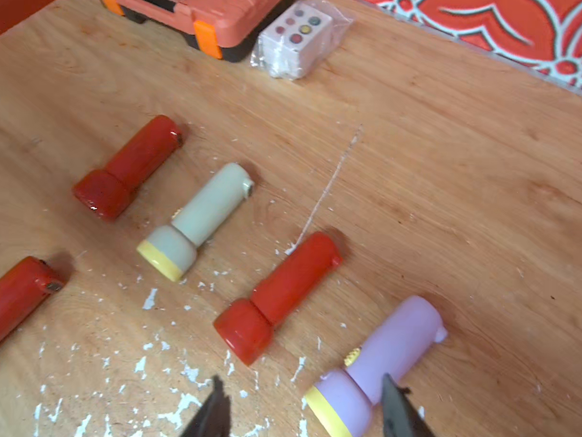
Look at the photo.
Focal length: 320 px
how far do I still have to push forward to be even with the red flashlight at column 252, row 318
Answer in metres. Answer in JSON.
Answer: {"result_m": 0.136}
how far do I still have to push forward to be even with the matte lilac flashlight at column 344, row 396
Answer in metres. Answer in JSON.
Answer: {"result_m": 0.091}
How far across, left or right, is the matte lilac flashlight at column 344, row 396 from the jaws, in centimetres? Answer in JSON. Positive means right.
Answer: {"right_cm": 2.7}
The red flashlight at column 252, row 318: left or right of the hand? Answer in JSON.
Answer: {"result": "left"}
